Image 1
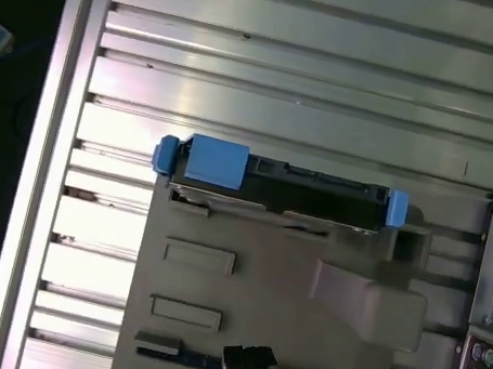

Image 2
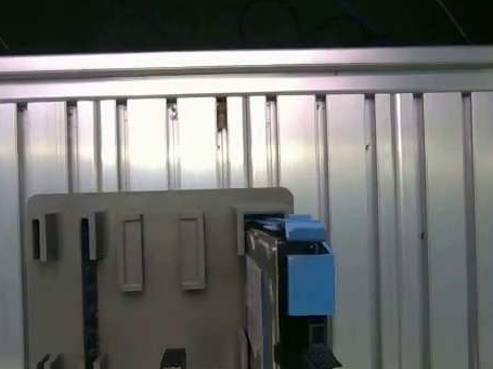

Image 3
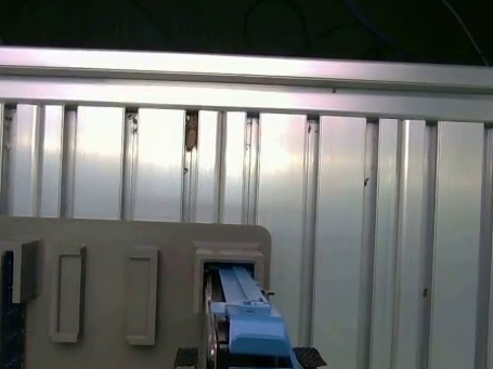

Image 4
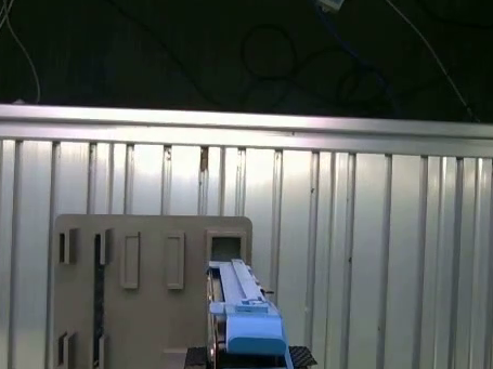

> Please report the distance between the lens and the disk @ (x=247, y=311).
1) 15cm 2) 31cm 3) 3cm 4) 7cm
1)
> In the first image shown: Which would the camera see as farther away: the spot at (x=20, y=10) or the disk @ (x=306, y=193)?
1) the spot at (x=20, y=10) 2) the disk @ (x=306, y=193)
1)
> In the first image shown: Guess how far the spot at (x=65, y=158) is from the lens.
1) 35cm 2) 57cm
1)
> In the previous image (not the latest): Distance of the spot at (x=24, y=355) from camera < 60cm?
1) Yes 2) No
1)
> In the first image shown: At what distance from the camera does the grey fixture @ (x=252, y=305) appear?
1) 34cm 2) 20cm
1)
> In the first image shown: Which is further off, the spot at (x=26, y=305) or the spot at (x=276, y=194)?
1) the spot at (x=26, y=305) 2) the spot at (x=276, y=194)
1)
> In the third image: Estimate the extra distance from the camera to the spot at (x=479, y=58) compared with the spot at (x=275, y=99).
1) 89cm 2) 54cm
1)
